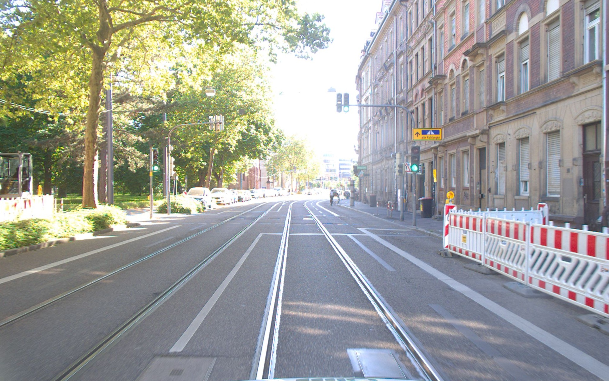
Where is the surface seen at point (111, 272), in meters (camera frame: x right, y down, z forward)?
(-3.77, 1.54, 9.76)

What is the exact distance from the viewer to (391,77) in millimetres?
41736

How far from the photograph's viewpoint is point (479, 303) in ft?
23.2

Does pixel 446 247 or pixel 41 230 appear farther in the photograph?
pixel 41 230

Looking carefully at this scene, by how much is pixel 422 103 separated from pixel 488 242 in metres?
22.6

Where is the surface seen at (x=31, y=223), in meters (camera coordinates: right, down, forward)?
(-7.69, 0.95, 14.16)

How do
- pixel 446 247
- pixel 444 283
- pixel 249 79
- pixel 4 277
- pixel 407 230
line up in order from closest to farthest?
pixel 444 283
pixel 4 277
pixel 446 247
pixel 407 230
pixel 249 79

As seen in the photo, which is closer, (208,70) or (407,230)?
(407,230)

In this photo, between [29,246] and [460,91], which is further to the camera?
[460,91]

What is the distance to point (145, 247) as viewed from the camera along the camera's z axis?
13654 millimetres

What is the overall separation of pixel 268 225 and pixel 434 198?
1077 cm

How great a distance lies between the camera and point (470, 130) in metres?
22.9

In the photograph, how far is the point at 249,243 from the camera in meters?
14.7

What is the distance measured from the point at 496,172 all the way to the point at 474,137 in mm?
2689

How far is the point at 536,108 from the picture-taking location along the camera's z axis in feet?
54.7

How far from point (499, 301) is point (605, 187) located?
24.7 feet

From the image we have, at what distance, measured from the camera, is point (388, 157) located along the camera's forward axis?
4171 cm

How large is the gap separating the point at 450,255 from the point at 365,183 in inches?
1759

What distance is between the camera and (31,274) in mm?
9489

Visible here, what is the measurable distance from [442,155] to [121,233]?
16.8 meters

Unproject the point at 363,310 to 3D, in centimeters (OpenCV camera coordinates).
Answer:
(69, 150, 660)

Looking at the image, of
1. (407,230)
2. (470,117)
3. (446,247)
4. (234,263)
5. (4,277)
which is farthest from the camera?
(470,117)

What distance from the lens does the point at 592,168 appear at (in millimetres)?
13849
